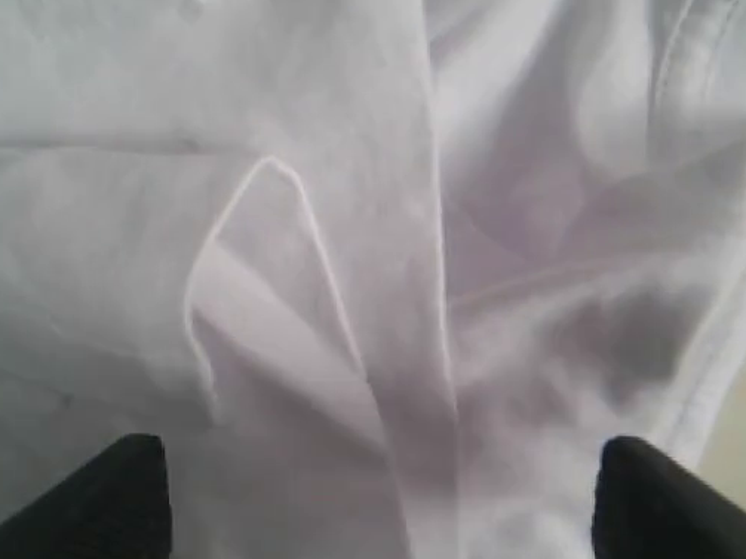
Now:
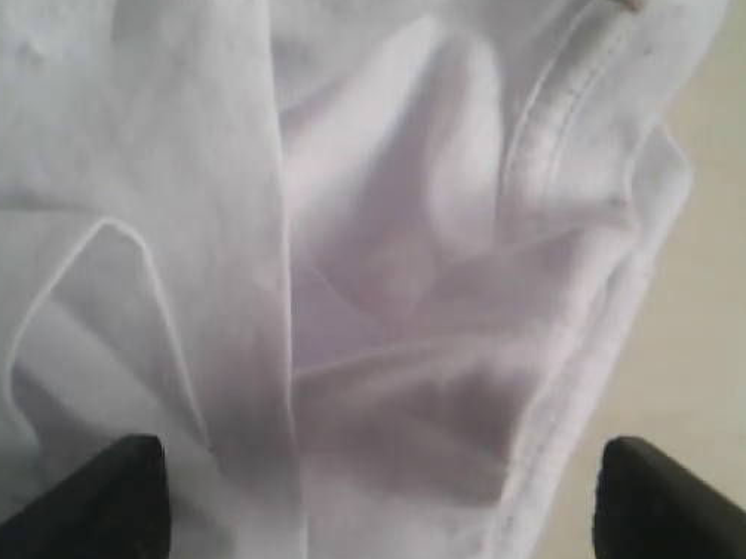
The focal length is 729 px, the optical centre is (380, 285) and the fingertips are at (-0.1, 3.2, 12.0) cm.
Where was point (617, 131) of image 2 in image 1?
out of view
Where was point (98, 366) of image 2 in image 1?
[261, 303]
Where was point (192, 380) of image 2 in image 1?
[347, 313]
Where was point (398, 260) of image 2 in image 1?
[542, 189]
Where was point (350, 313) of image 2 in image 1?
[488, 247]
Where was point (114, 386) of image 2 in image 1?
[277, 321]
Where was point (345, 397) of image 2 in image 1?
[501, 321]
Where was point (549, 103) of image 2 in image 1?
[704, 13]
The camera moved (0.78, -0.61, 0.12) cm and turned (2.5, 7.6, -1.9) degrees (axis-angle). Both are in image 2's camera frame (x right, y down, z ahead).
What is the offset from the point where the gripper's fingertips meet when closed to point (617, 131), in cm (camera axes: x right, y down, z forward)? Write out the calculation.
In image 1: out of view, so can't triangulate
Depth by eye ~ 14.4 cm
Right of the camera = (x - centre x) * depth / focal length = (617 - 380) * 14.4 / 729 = 4.7 cm
Down from the camera = (y - centre y) * depth / focal length = (131 - 285) * 14.4 / 729 = -3.0 cm
Offset = (right, down, depth) - fingertips = (4.7, -3.0, 14.4) - (-0.1, 3.2, 12.0) = (4.8, -6.2, 2.4) cm
Is that point where the fingertips would close? no
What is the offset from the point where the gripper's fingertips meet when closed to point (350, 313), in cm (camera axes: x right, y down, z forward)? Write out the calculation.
In image 1: (488, 247)
Lens distortion: small
Without the rotation = (488, 247) rotated by (-2.5, -7.6, 1.9) degrees = (391, 281)
Disparity in x = 391 - 350 = 41 px
Pixels from centre = 391 - 380 = 11 px
Depth = (focal length * move right - pixels from centre * move ahead) / disparity = (729 * 0.78 - 11 * 0.12) / 41 = (568.62 - 1.32) / 41 = 567.3 / 41 = 13.8 cm
Right of the camera = (x - centre x) * depth / focal length = (350 - 380) * 13.8 / 729 = -0.6 cm
Down from the camera = (y - centre y) * depth / focal length = (313 - 285) * 13.8 / 729 = 0.5 cm
Offset = (right, down, depth) - fingertips = (-0.6, 0.5, 13.8) - (-0.1, 3.2, 12.0) = (-0.5, -2.7, 1.8) cm
Is that point where the fingertips would close? no
